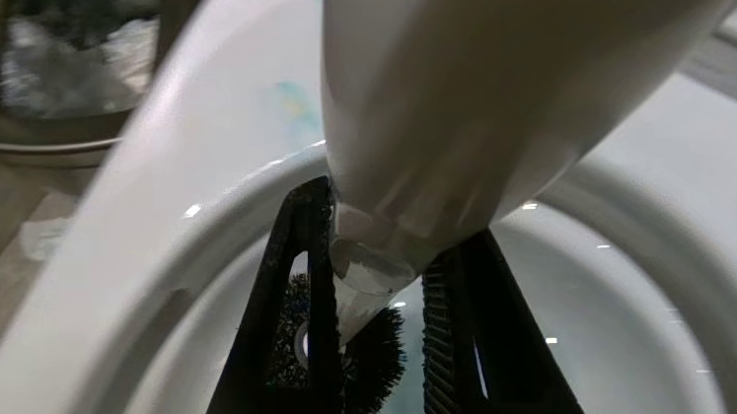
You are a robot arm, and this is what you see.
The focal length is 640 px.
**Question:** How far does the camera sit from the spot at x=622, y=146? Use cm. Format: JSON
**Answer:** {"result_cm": 26.8}

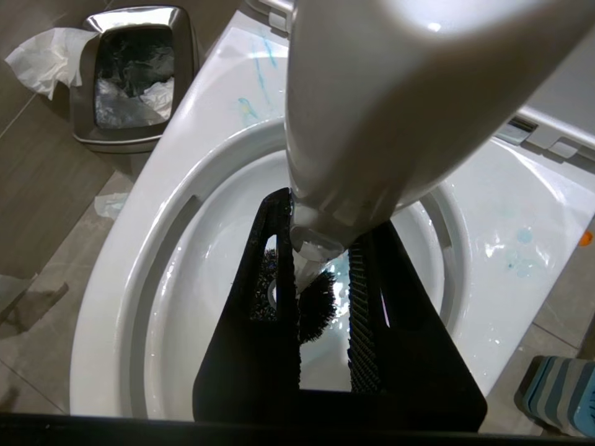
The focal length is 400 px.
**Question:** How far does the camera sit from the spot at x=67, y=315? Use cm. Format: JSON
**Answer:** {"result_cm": 78.1}

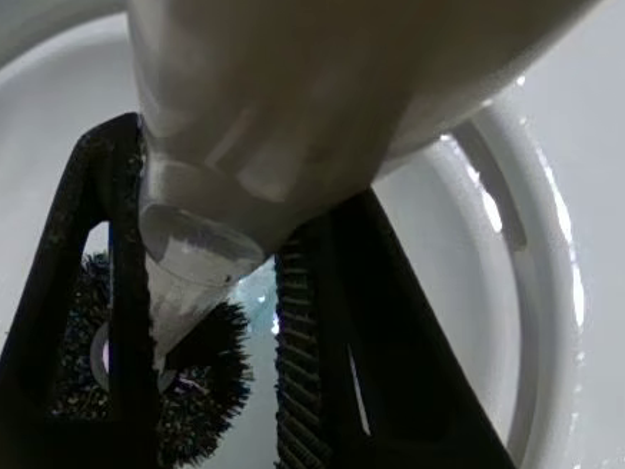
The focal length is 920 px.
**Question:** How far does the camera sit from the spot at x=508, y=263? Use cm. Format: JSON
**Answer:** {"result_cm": 39.1}

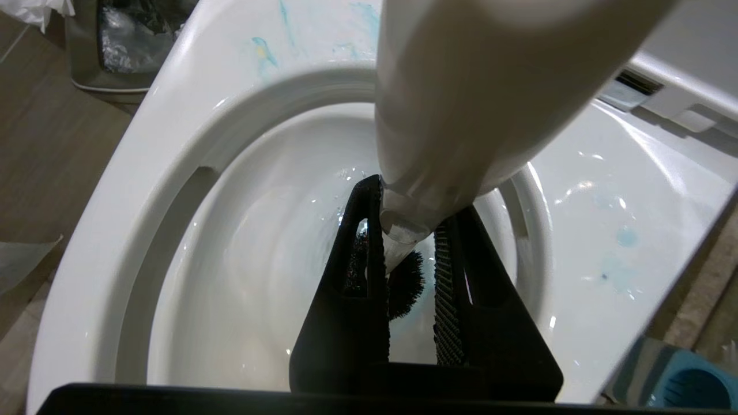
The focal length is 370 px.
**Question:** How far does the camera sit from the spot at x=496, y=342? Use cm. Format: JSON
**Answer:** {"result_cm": 7.1}

